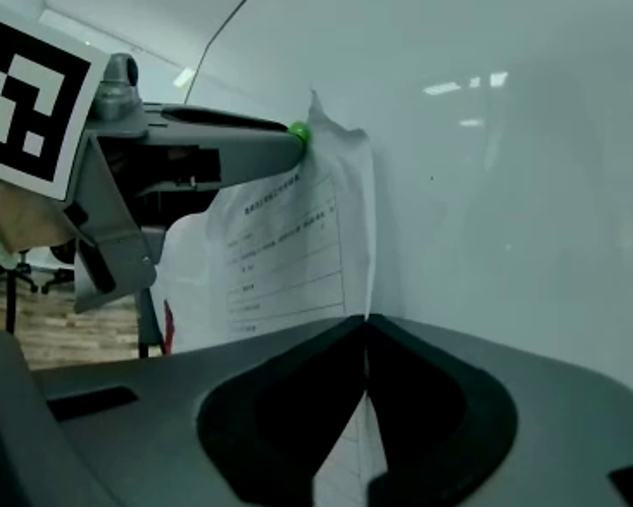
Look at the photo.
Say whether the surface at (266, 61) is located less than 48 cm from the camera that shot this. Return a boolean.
true

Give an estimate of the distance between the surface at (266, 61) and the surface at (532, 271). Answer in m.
Best guess: 0.353 m.

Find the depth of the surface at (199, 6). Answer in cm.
About 202.2 cm from the camera.

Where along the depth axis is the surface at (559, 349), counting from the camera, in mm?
The depth is 64 mm.

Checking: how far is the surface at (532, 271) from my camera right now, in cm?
7.2 cm.

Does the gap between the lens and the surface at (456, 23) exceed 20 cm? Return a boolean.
false

